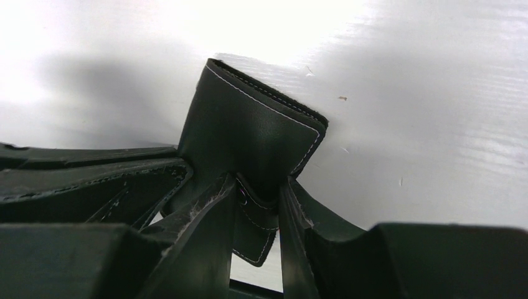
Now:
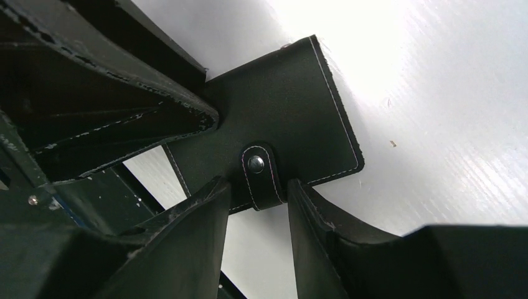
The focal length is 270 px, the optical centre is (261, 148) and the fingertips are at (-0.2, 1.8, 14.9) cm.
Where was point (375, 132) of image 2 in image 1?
[320, 98]
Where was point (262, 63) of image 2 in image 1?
[193, 112]
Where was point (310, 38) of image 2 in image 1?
[207, 65]
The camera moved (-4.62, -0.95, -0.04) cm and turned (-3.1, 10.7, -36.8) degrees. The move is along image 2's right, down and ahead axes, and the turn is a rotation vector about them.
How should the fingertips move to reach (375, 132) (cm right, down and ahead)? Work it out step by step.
Match in image 1: (320, 98)
Lens distortion: small
Without the rotation = (320, 98) rotated by (3.1, -10.7, 36.8) degrees = (294, 115)
Shift in x = 294 - 375 = -81 px
Pixels from centre = 294 - 261 = 33 px
Depth = (focal length · move right - pixels from centre · move ahead) / shift = (270 · (-4.62) - 33 · (-0.04)) / (-81) = (-1247.4 - (-1.32)) / (-81) = -1246.08 / (-81) = 15.4 cm
Right of the camera = (x - centre x) · depth / focal length = (375 - 261) · 15.4 / 270 = 6.5 cm
Down from the camera = (y - centre y) · depth / focal length = (132 - 148) · 15.4 / 270 = -0.9 cm
From the fingertips = (right, down, depth) - fingertips = (6.5, -0.9, 15.4) - (-0.2, 1.8, 14.9) = (6.7, -2.7, 0.5) cm
Would the fingertips close on that exact spot? no
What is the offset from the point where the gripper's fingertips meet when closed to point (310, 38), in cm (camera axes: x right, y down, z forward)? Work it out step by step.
Match in image 1: (207, 65)
Lens distortion: small
Without the rotation = (207, 65) rotated by (3.1, -10.7, 36.8) degrees = (224, 13)
Shift in x = 224 - 310 = -86 px
Pixels from centre = 224 - 261 = -37 px
Depth = (focal length · move right - pixels from centre · move ahead) / shift = (270 · (-4.62) - (-37) · (-0.04)) / (-86) = (-1247.4 - 1.48) / (-86) = -1248.88 / (-86) = 14.5 cm
Right of the camera = (x - centre x) · depth / focal length = (310 - 261) · 14.5 / 270 = 2.6 cm
Down from the camera = (y - centre y) · depth / focal length = (38 - 148) · 14.5 / 270 = -5.9 cm
From the fingertips = (right, down, depth) - fingertips = (2.6, -5.9, 14.5) - (-0.2, 1.8, 14.9) = (2.8, -7.7, -0.4) cm
Would the fingertips close on that exact spot? no
